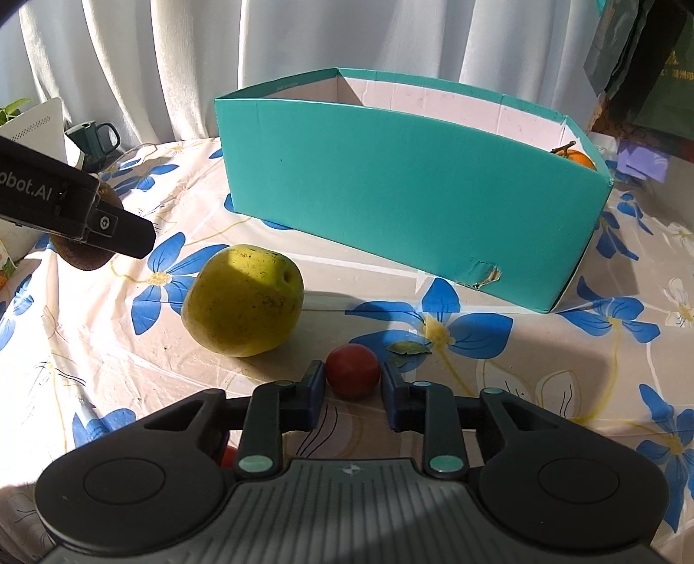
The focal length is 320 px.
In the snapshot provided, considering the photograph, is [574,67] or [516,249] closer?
[516,249]

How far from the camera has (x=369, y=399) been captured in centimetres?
15.7

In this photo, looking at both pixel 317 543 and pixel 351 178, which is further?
pixel 351 178

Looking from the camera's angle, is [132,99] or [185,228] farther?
[132,99]

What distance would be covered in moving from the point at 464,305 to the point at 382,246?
0.07 m

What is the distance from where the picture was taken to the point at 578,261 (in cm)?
16.4

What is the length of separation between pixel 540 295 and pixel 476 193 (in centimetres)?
8.4

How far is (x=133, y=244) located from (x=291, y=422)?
0.302ft

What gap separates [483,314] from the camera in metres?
0.20

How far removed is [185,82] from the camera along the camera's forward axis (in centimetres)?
37.3

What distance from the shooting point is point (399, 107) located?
0.34m

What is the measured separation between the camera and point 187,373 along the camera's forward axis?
0.548 ft

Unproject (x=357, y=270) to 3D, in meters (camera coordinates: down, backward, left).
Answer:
(-0.015, -0.229, -0.004)

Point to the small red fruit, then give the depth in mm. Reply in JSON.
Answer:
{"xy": [352, 370], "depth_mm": 137}

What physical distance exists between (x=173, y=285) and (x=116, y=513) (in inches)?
8.31

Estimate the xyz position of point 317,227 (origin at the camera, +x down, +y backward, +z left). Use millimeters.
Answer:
(-51, -251, 26)

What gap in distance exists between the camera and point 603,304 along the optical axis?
0.20 metres

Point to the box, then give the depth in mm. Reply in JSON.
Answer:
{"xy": [407, 195], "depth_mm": 194}

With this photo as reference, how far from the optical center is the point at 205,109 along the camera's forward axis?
16.56 inches
